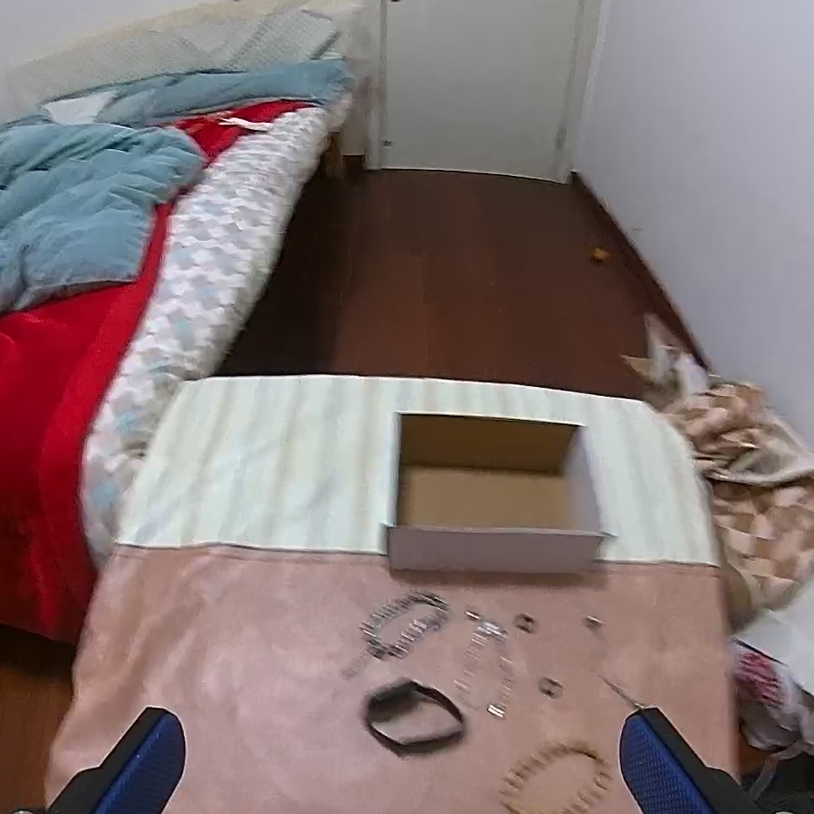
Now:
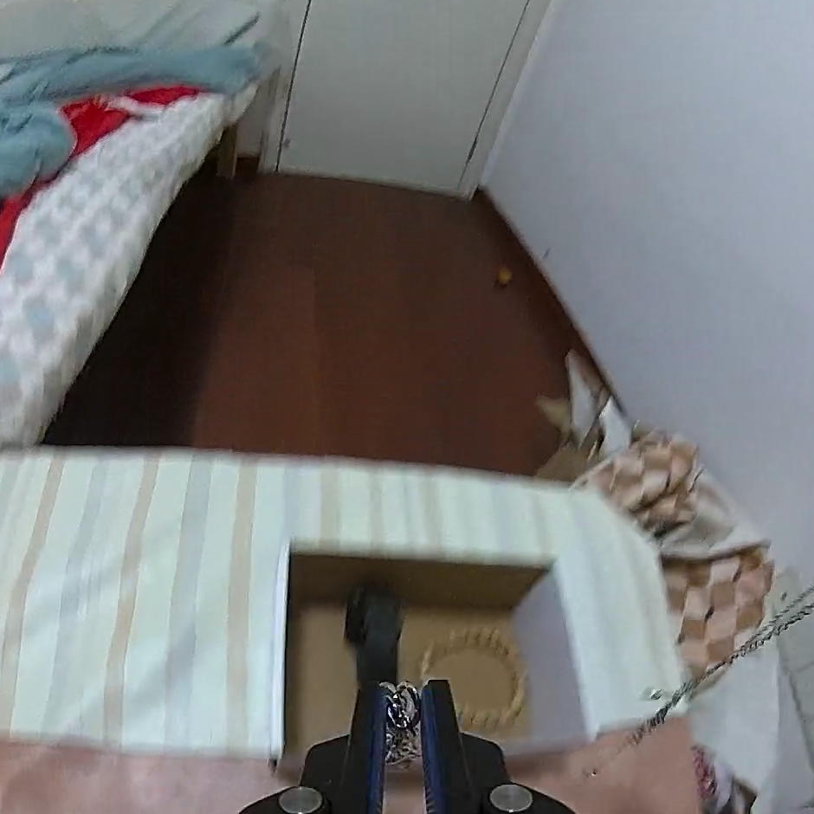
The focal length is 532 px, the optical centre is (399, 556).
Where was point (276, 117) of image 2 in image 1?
[374, 120]
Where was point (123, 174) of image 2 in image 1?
[251, 180]
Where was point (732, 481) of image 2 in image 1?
[802, 424]
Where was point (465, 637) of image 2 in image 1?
[525, 487]
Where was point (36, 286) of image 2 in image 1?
[197, 269]
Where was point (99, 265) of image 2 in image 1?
[244, 253]
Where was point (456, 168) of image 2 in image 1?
[548, 155]
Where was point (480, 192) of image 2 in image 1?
[574, 177]
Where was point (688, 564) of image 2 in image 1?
[753, 490]
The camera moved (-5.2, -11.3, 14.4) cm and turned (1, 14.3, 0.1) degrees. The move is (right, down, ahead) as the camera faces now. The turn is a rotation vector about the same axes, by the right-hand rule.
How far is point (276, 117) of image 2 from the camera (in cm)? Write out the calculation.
Same point in image 1: (374, 120)
Lens distortion: too large to triangulate
Estimated depth ≈ 149.3 cm
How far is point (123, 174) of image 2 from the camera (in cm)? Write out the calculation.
Same point in image 1: (251, 180)
Lens distortion: too large to triangulate
Estimated depth ≈ 59.8 cm
